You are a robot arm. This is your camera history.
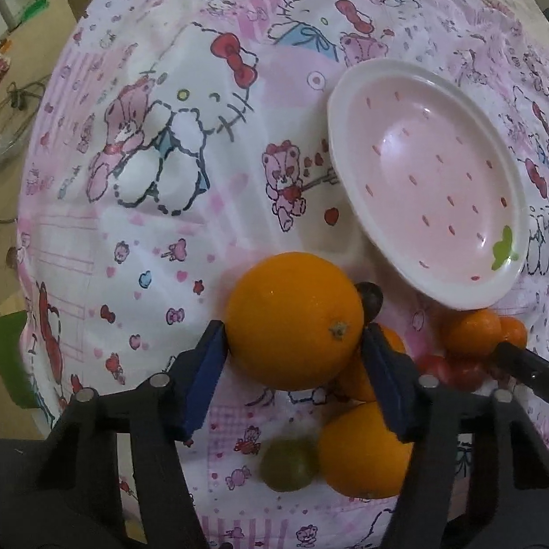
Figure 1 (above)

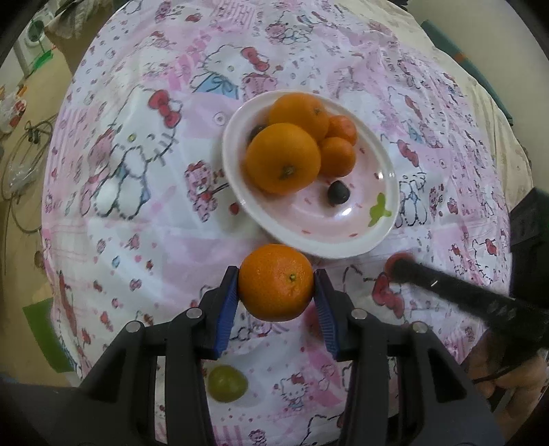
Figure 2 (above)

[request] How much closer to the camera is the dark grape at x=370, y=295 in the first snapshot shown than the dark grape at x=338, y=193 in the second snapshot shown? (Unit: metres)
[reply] 0.058 metres
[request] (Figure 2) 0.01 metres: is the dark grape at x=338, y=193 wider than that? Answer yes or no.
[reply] yes
